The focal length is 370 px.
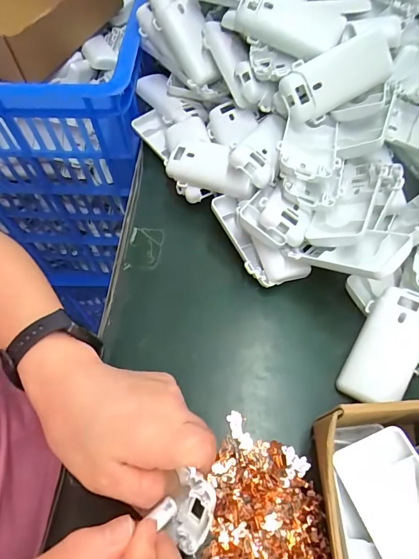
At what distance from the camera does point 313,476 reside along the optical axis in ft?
0.848

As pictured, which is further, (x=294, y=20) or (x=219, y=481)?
(x=294, y=20)

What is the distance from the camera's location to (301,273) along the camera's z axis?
0.321 meters

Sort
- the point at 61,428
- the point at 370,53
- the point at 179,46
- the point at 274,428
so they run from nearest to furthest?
the point at 61,428 < the point at 274,428 < the point at 370,53 < the point at 179,46

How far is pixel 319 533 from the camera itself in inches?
9.47

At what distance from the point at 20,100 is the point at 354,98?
0.323 meters

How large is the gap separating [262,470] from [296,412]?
0.159ft

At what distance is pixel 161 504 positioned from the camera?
21.6 cm

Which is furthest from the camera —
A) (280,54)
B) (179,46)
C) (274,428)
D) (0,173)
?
(0,173)

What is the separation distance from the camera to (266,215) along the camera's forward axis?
0.295m

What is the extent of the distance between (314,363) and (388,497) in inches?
4.19

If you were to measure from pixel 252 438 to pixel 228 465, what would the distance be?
0.082 ft

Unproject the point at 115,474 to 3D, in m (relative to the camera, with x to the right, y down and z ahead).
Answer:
(-0.051, 0.106, 0.204)

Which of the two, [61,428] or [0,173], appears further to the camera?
[0,173]

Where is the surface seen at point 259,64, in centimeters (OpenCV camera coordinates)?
(4.6, -19.7, 34.2)

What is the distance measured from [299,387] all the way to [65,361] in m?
0.175

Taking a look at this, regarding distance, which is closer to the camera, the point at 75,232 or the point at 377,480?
the point at 377,480

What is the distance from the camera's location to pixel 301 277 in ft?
1.065

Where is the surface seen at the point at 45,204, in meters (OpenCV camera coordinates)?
(-0.241, -0.109, 0.547)

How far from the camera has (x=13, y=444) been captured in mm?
334

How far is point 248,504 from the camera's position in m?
0.250

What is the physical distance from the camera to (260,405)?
0.934 feet

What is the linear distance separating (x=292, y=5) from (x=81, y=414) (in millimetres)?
385
